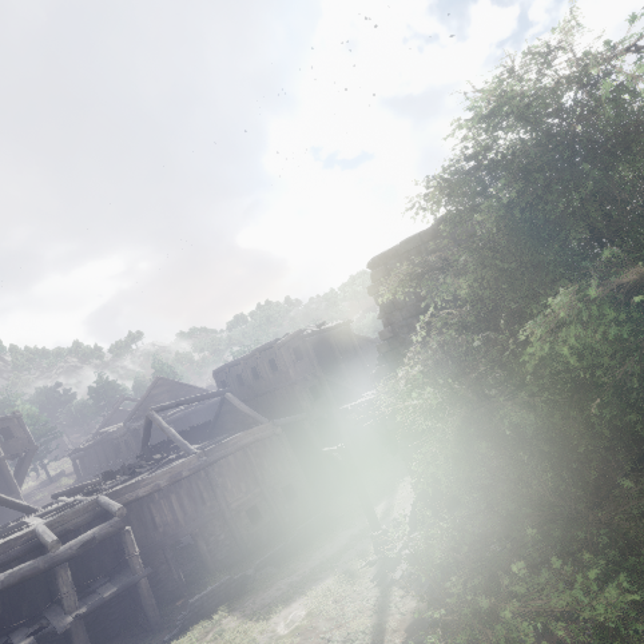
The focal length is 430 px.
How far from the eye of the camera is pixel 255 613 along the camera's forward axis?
15050 millimetres

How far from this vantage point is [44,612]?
16252 mm

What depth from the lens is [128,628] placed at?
57.6 ft

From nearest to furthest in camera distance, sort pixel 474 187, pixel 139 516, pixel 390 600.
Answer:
pixel 474 187
pixel 390 600
pixel 139 516

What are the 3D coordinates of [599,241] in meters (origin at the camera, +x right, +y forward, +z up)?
(4.08, 6.04, 1.17)

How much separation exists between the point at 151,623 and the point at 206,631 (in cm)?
303

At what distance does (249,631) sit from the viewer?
14012mm

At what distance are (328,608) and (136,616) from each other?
9.10m

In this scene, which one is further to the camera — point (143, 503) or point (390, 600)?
point (143, 503)

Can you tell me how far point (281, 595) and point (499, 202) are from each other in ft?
53.0

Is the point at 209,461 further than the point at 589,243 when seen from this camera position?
Yes

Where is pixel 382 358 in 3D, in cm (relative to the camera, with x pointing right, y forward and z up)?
(229, 1553, -140)

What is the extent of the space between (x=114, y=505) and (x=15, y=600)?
14.7 feet

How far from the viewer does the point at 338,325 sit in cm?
3145

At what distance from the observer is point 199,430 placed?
3059cm

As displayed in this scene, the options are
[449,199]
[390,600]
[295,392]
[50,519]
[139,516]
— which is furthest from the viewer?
[295,392]

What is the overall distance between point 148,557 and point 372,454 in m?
17.2

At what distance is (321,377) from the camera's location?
29.0m

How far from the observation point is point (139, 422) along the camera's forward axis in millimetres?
37354

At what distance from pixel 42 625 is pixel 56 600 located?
9.15 feet

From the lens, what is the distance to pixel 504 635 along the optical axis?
3.51 metres

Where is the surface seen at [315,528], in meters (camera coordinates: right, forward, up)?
(-0.23, 20.92, -10.42)

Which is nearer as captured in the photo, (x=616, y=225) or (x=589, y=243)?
(x=616, y=225)
